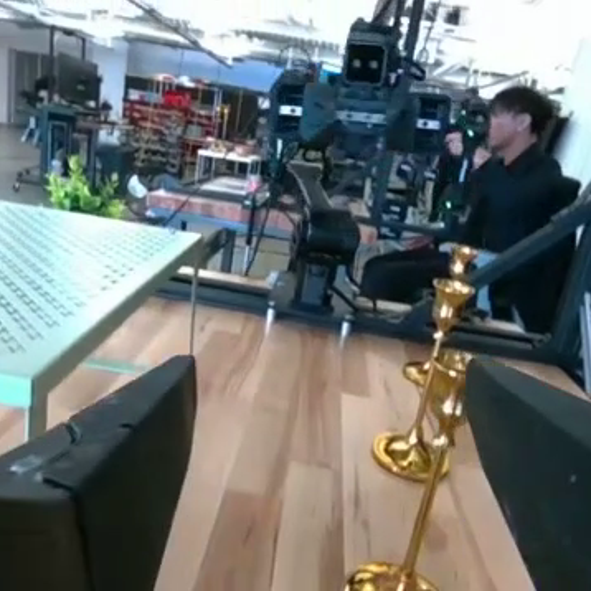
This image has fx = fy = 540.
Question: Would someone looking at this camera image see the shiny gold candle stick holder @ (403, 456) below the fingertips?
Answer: Yes.

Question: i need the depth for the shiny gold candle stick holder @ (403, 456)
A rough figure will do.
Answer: Looks like 462 mm.

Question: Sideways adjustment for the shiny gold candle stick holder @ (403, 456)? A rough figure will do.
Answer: Something like 92 mm to the right.

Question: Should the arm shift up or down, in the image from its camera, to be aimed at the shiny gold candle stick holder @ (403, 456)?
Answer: Down, as the camera sees it.

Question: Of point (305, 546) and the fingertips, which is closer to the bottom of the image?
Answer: Point (305, 546) is closer to the bottom edge than the fingertips.

